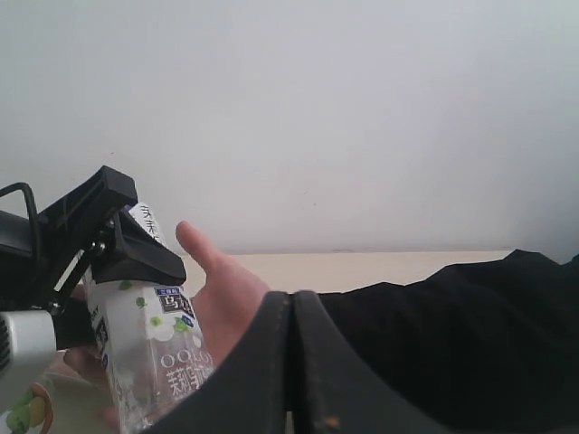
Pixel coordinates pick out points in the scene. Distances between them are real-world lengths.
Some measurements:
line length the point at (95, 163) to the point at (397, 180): 433 mm
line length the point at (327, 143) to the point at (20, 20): 413 mm
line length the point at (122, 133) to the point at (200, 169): 114 mm
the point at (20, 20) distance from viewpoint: 544 mm
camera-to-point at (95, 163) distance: 630 mm
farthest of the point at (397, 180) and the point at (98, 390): the point at (397, 180)
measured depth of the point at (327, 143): 627 mm
